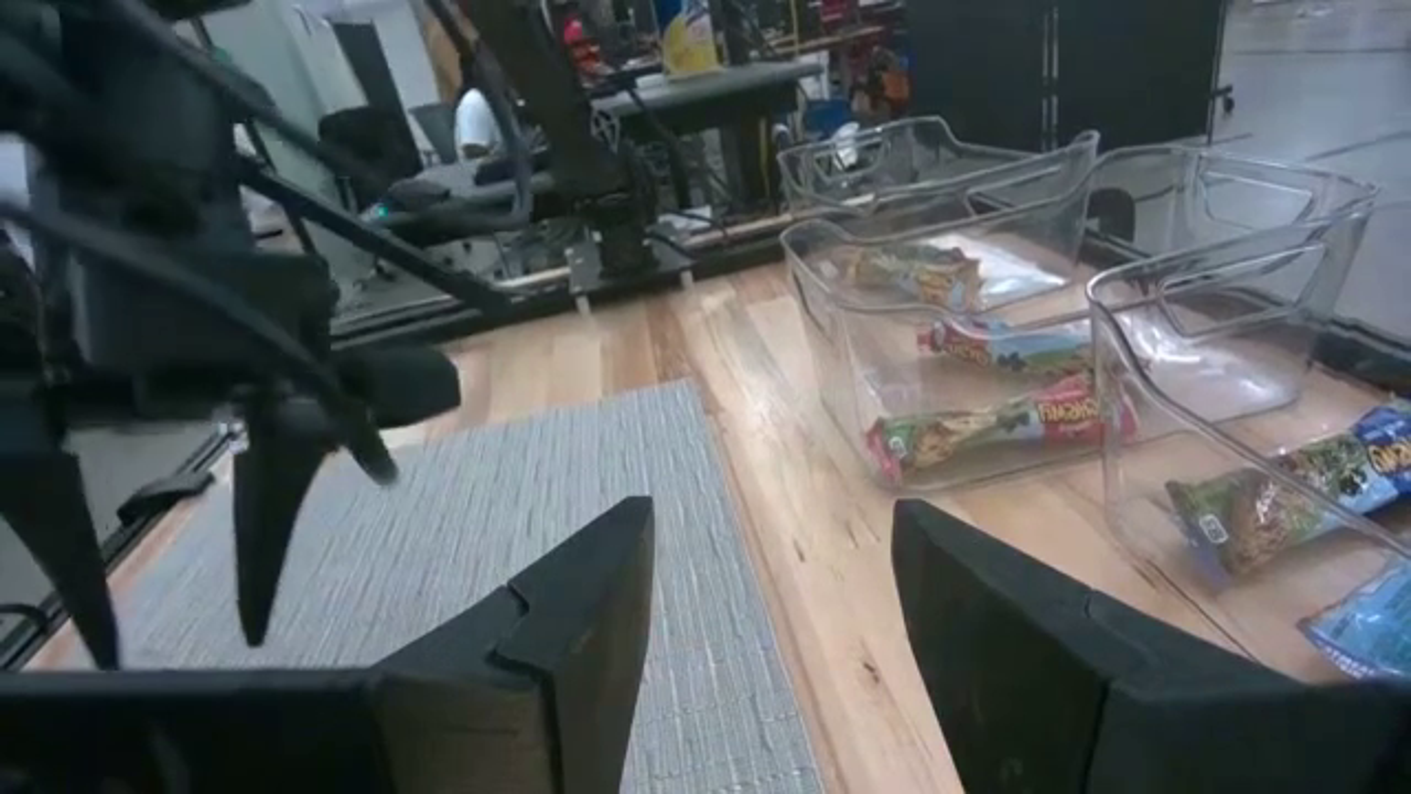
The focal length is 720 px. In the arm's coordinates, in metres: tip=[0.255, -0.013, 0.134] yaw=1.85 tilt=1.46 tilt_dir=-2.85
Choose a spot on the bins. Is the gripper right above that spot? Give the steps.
Bins: pixel (949, 380)
Going straight down, the gripper lands: below the picture
Error right in the picture ≈ 0.101 m
Error up in the picture ≈ 0.254 m
Picture right, in the arm's axes = (cos(yaw), sin(yaw)) = (cos(1.85), sin(1.85)) = (-0.276, 0.961)
Picture up, in the arm's axes = (-sin(yaw), cos(yaw)) = (-0.961, -0.276)
Move = error right × picture right + error up × picture up = 0.101 × (-0.276, 0.961) + 0.254 × (-0.961, -0.276) = (-0.272, 0.027) m
Goal = tip + move = (0.255, -0.013) + (-0.272, 0.027) = (-0.017, 0.014) m
Length of the move = √((-0.272)² + 0.027²) = 0.273 m
Lined up (within 0.02 m)? 0.273 ≥ 0.02, so no
